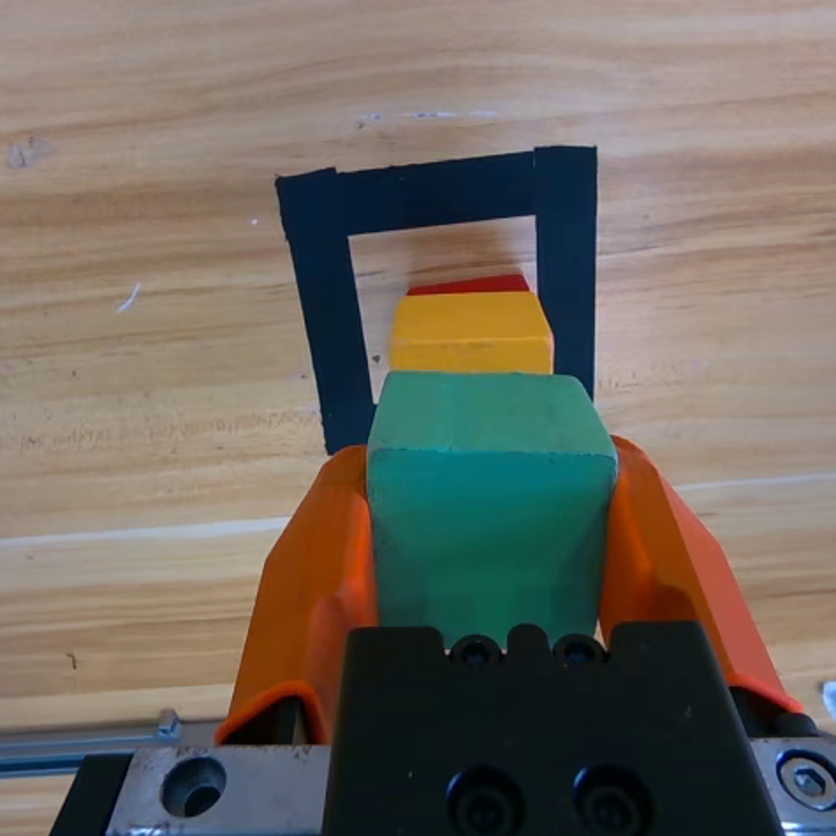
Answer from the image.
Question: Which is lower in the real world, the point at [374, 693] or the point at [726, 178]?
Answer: point at [726, 178]

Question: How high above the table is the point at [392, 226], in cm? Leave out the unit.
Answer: 0.0

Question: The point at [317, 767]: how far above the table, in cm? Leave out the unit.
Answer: 18.4

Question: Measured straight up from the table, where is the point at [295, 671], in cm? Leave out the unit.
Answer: 17.1

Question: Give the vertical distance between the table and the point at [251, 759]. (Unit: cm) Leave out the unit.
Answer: 18.3

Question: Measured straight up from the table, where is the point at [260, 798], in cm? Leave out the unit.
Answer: 18.7

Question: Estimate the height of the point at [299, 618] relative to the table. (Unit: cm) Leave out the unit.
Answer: 16.2

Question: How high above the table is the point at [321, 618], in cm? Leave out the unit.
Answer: 16.1

